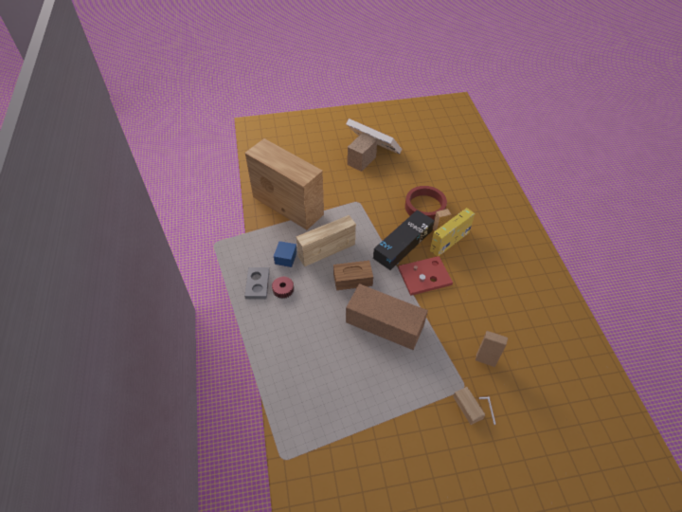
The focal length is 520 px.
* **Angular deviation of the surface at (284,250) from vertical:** 90°
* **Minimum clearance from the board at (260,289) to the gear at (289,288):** 1 centimetre
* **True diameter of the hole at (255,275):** 2 centimetres
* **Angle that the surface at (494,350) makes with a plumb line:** 0°
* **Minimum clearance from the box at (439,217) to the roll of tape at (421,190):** 2 centimetres
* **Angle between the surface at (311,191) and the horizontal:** 90°
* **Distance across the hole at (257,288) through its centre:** 2 centimetres
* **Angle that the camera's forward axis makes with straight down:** 38°
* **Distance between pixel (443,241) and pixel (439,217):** 6 centimetres
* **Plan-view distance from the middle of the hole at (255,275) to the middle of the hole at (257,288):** 3 centimetres
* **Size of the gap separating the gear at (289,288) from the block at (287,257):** 4 centimetres
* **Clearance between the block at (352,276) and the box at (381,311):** 3 centimetres
